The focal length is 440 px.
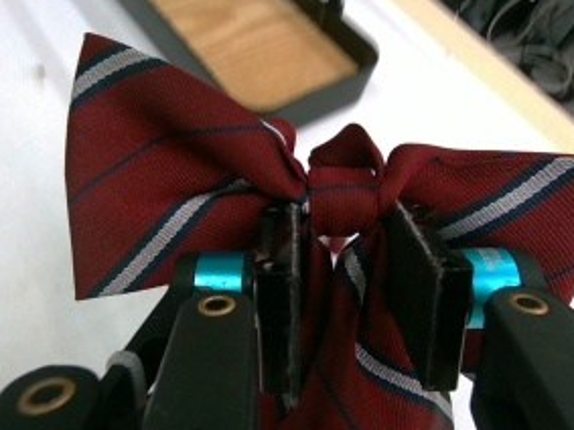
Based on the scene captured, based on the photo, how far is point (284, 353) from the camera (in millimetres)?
76

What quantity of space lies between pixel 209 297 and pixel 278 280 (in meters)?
0.012

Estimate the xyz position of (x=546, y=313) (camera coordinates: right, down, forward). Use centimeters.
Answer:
(3.9, 1.5, 6.4)

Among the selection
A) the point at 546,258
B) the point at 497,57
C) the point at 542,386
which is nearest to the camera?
the point at 542,386

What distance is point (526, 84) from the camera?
13.31 inches

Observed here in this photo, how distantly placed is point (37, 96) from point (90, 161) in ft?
0.557

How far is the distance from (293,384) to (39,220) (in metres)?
0.168

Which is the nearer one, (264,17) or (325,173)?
(325,173)

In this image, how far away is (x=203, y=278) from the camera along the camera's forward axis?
0.077 metres

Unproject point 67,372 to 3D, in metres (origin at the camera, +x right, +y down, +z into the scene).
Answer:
(-0.029, 0.021, 0.058)

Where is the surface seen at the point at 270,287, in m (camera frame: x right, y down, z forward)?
(-0.003, 0.012, 0.074)

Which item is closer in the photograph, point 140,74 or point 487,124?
point 140,74

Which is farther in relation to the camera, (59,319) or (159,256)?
(59,319)

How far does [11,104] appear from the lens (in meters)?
0.230

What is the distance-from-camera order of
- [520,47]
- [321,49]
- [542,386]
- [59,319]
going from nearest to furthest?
[542,386] < [59,319] < [321,49] < [520,47]

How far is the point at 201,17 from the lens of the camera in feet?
0.902

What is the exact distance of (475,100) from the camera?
29.2 cm

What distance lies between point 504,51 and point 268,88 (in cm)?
142.7

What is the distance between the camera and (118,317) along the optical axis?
183 mm

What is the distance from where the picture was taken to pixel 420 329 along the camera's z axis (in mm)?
77

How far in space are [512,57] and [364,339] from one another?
1573 mm

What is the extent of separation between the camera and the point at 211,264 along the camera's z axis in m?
0.079

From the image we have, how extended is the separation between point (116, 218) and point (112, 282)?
0.74 inches
